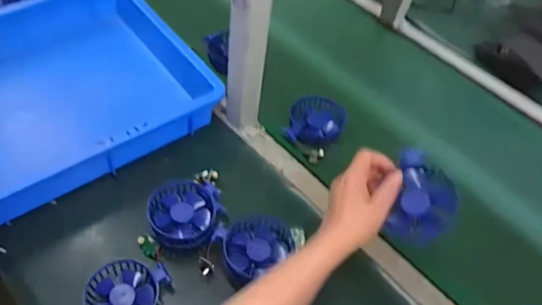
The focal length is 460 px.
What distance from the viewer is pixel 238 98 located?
27.65 inches

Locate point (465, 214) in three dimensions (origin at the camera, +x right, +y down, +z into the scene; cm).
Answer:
(27.5, 9.0, 68.0)

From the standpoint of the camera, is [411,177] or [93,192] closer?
[411,177]

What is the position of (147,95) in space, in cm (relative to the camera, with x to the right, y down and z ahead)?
(-25.4, -11.7, 92.4)

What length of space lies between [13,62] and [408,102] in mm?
724

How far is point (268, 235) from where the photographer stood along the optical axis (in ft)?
1.974

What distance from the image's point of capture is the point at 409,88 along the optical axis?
900mm

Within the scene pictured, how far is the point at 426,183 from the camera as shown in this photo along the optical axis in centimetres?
54.6

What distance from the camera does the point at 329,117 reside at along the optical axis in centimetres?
77.2

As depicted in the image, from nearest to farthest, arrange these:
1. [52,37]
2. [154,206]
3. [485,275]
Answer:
[154,206], [485,275], [52,37]

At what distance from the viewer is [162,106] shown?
3.061 ft

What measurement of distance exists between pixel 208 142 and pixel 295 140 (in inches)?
5.75

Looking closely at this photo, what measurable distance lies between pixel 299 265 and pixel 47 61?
63.1 cm

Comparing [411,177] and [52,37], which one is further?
[52,37]

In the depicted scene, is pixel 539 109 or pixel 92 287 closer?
pixel 92 287

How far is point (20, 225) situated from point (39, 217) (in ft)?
0.089

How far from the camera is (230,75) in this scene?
2.261ft

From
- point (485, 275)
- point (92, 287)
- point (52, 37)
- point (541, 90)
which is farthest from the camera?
point (541, 90)

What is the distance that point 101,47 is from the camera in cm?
87.3

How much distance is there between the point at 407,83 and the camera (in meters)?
0.906

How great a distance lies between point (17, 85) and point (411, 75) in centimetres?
73.5

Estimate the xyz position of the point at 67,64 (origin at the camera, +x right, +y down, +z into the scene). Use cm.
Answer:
(-38.6, -16.6, 84.5)

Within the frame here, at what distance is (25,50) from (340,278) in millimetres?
671
